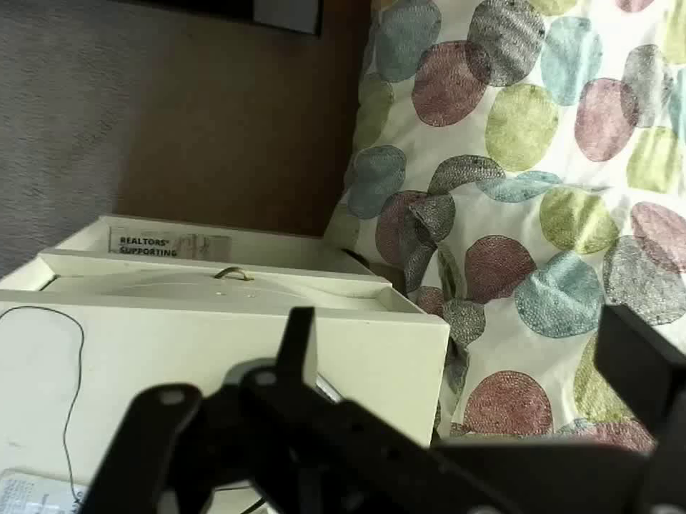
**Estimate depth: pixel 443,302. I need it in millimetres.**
It's 808 millimetres away.

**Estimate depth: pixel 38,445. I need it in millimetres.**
It's 486 millimetres away.

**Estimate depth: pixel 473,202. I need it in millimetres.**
It's 812 millimetres away.

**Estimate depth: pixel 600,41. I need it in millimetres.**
It's 869 millimetres away.

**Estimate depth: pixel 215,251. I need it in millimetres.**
It's 1097 millimetres away.

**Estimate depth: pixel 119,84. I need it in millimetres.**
It's 1112 millimetres away.

